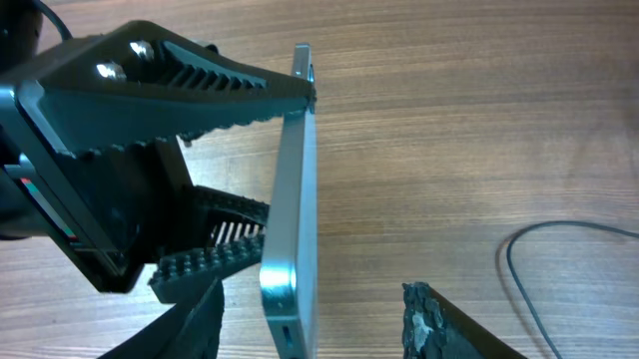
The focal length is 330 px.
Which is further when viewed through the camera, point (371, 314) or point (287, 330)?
point (371, 314)

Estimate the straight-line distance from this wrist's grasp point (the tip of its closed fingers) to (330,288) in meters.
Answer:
0.288

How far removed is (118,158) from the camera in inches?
5.22

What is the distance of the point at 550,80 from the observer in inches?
16.20

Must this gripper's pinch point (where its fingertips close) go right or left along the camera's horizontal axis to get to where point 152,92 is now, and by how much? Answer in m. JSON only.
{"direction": "left", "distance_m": 0.051}

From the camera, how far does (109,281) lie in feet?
0.487

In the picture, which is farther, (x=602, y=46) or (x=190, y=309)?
(x=602, y=46)

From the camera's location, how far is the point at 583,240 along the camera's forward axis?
0.358m

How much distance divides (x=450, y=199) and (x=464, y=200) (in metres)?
0.016

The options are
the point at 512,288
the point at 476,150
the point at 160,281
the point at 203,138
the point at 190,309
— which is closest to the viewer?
the point at 190,309

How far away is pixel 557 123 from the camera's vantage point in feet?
1.298

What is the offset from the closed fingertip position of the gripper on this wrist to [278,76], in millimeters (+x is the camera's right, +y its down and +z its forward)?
(-14, -73, 25)

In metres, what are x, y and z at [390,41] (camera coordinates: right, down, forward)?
(0.103, -0.191, 0.447)

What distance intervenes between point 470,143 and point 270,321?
392mm

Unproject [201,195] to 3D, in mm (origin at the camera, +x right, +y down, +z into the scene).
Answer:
(-68, 10, 190)

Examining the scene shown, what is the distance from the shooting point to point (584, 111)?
39.7cm

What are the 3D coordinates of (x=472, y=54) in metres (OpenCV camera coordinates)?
(0.210, -0.167, 0.431)

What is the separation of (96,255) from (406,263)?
1.017ft

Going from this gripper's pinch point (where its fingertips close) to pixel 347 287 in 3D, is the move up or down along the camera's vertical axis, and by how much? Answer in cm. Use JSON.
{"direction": "down", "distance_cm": 8.9}

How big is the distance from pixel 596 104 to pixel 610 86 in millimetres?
32

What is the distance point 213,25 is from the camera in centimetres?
48.1

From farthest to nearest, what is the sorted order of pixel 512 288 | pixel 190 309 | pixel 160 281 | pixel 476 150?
pixel 476 150, pixel 512 288, pixel 160 281, pixel 190 309

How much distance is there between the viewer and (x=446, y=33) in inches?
17.41

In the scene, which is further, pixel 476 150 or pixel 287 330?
pixel 476 150

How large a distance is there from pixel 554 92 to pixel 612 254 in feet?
0.664

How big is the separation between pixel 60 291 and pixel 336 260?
34.3 cm

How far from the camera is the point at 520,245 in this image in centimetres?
36.2
